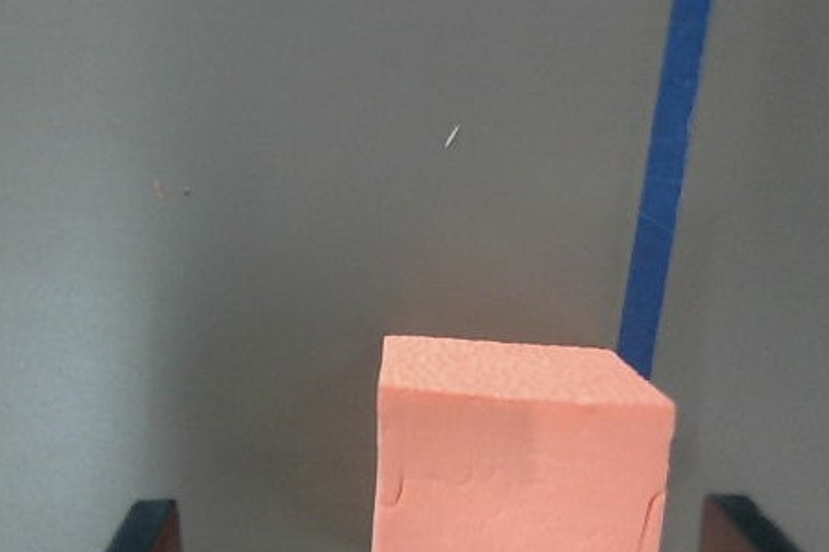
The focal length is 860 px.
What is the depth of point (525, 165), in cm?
22.1
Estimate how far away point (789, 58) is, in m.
0.21
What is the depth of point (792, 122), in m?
0.22
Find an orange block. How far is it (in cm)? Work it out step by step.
Position in the image: (521, 471)
Edges: (375, 508), (660, 527)
Size in the image = sqrt((660 - 375)^2 + (527 - 508)^2) = 286 px
Actual size: about 5.6 cm
Depth = focal length * actual size / size in the image = 860 * 5.6 / 286 = 16.8 cm
